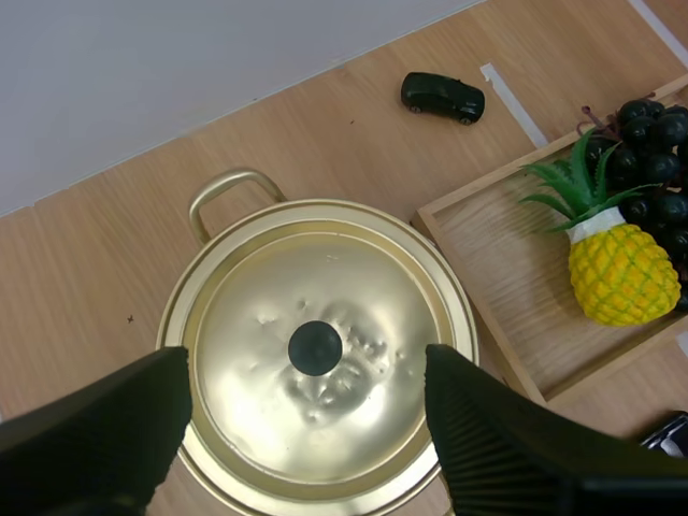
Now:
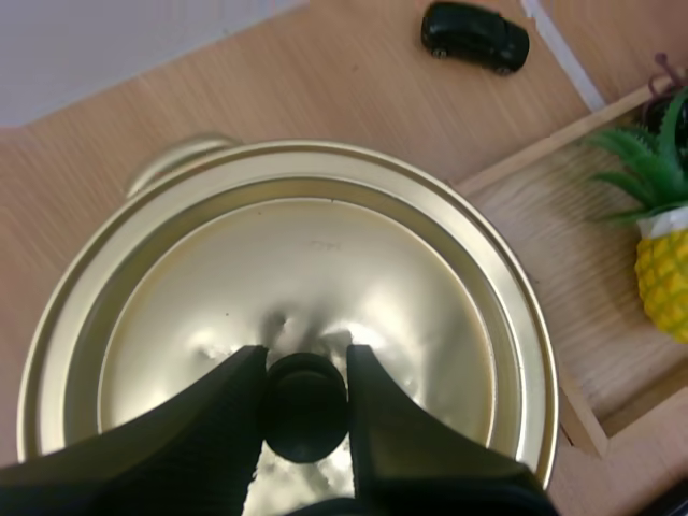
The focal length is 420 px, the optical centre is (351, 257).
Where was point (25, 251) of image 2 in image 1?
[108, 254]
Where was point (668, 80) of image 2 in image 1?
[592, 125]
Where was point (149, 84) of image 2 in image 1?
[201, 136]
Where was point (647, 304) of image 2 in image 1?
[576, 296]
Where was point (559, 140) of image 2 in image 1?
[505, 171]
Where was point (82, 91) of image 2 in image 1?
[153, 142]
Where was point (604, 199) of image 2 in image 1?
[547, 217]
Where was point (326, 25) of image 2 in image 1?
[330, 91]
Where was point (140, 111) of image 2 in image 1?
[193, 155]
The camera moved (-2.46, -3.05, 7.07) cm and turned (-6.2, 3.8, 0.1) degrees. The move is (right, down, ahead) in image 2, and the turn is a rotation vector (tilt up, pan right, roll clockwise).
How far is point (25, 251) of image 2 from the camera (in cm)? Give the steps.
Match in image 1: (108, 254)
Lens distortion: small
Corrected for the turn = (108, 254) rotated by (6.2, -3.8, -0.1) degrees = (67, 208)
Disparity in y = 208 − 251 = -43 px
Pixels from centre = 208 − 257 = -49 px
Depth = (focal length × move down − pixels from centre × move ahead) / disparity = (420 × (-3.05) − (-49) × 7.07) / (-43) = (-1281 − (-346.43)) / (-43) = -934.57 / (-43) = 21.7 cm
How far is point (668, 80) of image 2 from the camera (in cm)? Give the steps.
Match in image 1: (592, 125)
Lens distortion: small
Corrected for the turn = (592, 125) rotated by (6.2, -3.8, -0.1) degrees = (565, 78)
Disparity in x = 565 − 668 = -103 px
Pixels from centre = 565 − 351 = 214 px
Depth = (focal length × move right − pixels from centre × move ahead) / disparity = (420 × (-2.46) − 214 × 7.07) / (-103) = (-1033.2 − 1512.98) / (-103) = -2546.18 / (-103) = 24.7 cm
